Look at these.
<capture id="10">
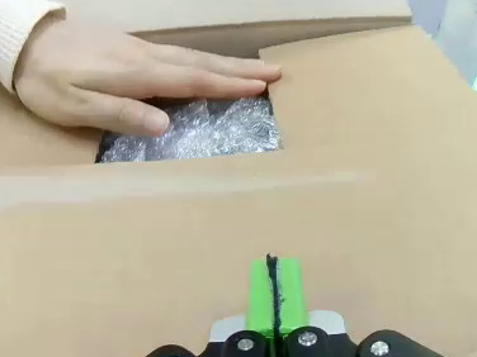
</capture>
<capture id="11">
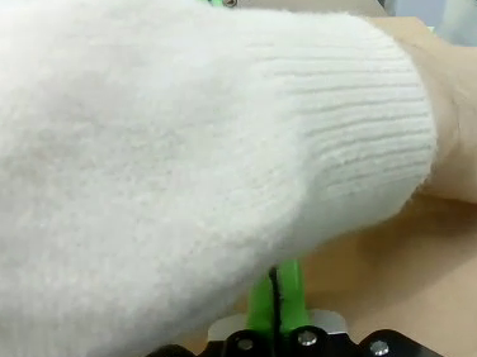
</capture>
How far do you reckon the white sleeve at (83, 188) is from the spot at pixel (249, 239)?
Around 3.3cm
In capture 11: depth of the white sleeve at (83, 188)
Around 8.0cm
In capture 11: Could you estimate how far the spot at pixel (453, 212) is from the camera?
Around 18.5cm
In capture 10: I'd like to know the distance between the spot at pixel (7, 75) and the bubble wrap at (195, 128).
Around 11.6cm
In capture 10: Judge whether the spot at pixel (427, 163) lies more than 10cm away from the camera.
Yes
